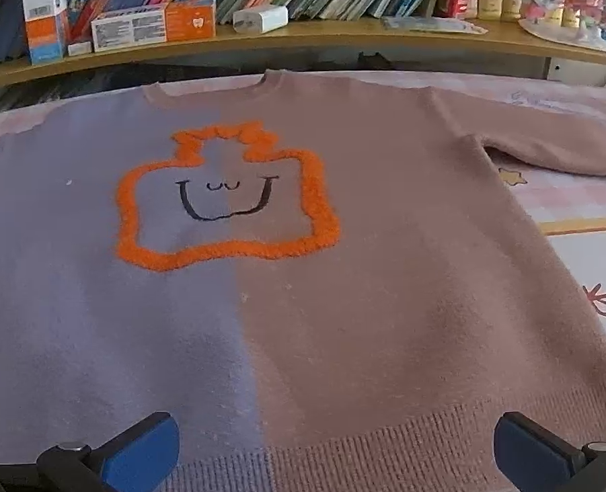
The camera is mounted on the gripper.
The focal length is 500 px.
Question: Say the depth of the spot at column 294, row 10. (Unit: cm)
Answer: Roughly 57.8 centimeters

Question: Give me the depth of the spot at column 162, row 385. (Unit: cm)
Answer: Roughly 20.3 centimeters

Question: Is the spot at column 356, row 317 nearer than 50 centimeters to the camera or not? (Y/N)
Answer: Y

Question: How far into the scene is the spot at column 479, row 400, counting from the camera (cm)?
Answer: Roughly 19.5 centimeters

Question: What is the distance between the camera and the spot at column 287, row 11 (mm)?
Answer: Roughly 579 millimeters

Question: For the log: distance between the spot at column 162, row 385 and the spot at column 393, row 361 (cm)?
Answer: Roughly 10.1 centimeters

